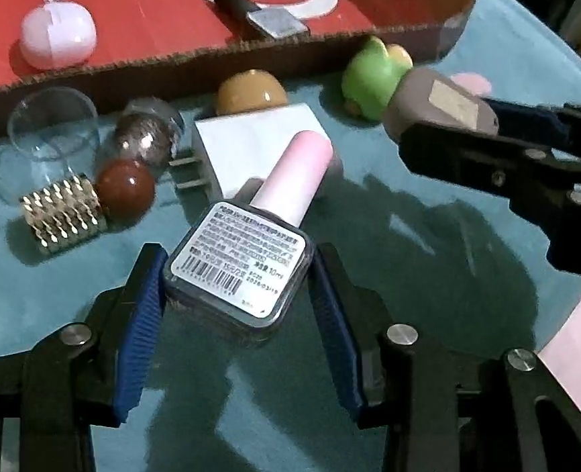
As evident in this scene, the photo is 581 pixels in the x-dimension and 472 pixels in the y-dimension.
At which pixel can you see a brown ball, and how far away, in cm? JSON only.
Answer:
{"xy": [126, 191], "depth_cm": 15.3}

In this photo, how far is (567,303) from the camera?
20.3 centimetres

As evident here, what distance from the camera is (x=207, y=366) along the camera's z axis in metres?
0.148

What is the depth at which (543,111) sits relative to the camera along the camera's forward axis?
0.154m

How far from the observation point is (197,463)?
0.129 m

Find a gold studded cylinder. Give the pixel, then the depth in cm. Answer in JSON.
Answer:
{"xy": [62, 215], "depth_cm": 13.9}

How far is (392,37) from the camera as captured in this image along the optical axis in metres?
0.226

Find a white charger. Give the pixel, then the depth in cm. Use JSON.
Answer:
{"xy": [240, 141], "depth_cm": 17.4}

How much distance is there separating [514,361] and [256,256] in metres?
0.070

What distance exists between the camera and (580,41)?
62.56 inches

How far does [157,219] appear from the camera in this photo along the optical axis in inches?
6.74

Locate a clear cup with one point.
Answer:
(49, 134)

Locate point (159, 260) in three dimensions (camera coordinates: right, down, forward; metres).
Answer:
(-0.035, 0.007, 0.108)

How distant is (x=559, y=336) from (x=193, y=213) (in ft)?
0.675

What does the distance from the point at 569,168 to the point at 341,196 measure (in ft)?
0.387

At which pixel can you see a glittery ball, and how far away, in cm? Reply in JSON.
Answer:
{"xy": [143, 137], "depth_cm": 16.4}

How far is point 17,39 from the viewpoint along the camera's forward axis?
19.6 centimetres

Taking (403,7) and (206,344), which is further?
(403,7)

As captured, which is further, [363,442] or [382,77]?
[382,77]

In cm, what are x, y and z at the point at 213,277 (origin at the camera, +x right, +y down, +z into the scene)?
(-1.9, 1.1, 10.5)

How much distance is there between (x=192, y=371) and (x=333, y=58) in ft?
0.605

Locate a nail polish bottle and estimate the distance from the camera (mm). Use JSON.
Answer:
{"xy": [247, 252], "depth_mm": 111}

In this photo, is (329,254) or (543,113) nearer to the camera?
(329,254)
